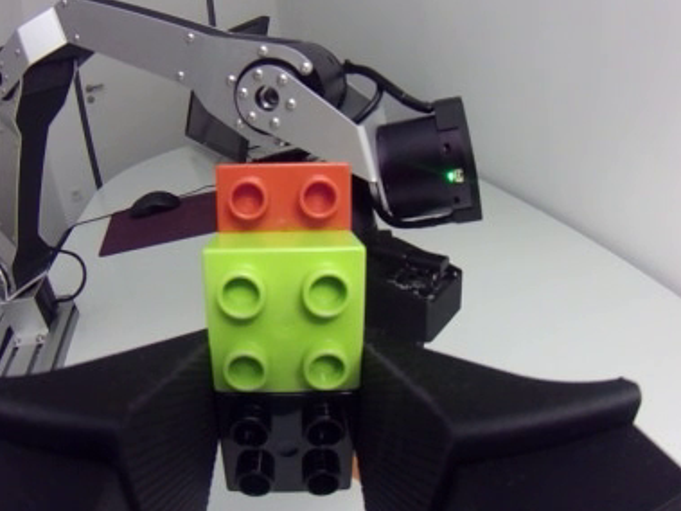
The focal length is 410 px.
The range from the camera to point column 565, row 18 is 57 cm.
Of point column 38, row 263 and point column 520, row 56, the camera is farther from point column 520, row 56.
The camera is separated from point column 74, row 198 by 252 cm.
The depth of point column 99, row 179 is 258 cm.
